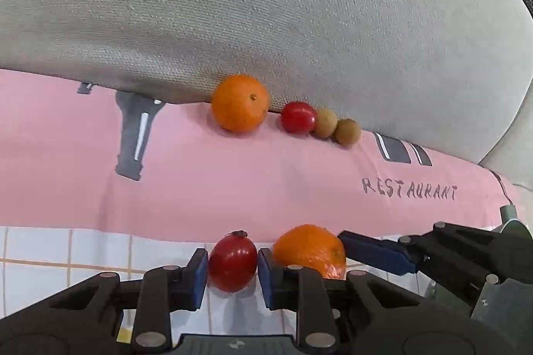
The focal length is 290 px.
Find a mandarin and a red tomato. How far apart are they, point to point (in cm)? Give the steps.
Mandarin: at (309, 250), depth ≈ 14.4 cm
Red tomato: at (232, 264), depth ≈ 13.5 cm
Difference in the image plane ≈ 4.0 cm
Depth difference = 14.4 − 13.5 = 0.9 cm
Distance = √(difference in the image plane² + depth difference²) = √(4.0² + 0.9²) = 4.1 cm
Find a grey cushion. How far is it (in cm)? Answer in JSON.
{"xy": [235, 7], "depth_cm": 18.2}
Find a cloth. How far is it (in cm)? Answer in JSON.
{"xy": [42, 146], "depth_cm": 15.8}
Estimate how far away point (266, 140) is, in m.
0.232
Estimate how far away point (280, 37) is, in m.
0.203
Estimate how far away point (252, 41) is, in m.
0.204
